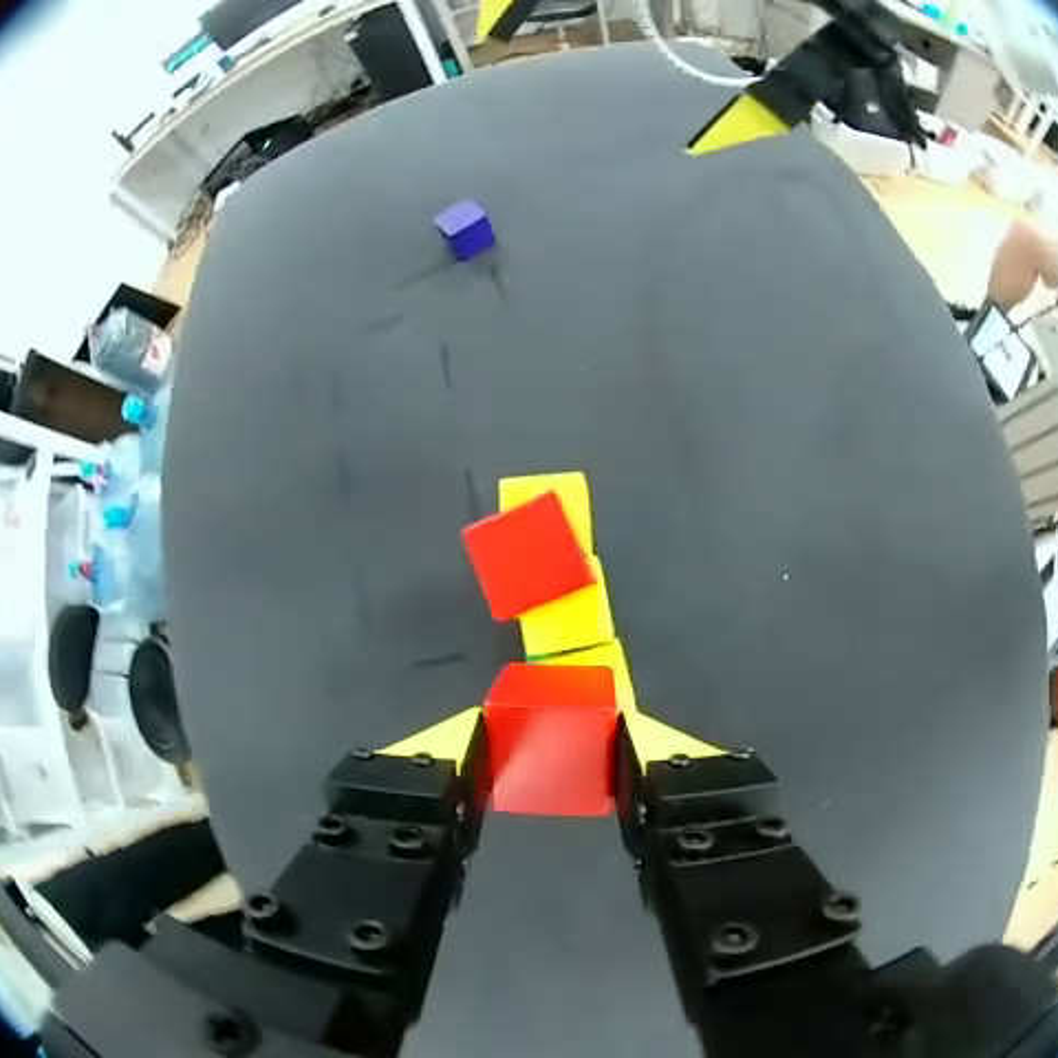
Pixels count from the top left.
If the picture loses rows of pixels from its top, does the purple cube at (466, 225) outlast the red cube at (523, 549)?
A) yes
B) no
B)

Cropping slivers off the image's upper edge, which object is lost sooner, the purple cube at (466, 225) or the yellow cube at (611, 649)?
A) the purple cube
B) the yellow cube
A)

